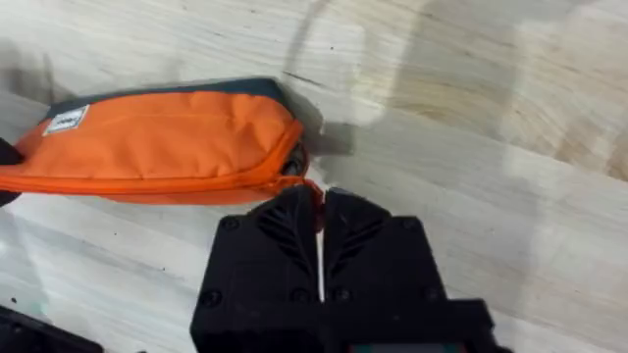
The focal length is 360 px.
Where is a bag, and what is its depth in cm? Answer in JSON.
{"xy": [168, 137], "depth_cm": 21.9}
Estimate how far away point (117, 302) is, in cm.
39.5
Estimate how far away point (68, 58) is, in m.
0.291
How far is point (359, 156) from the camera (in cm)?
27.4
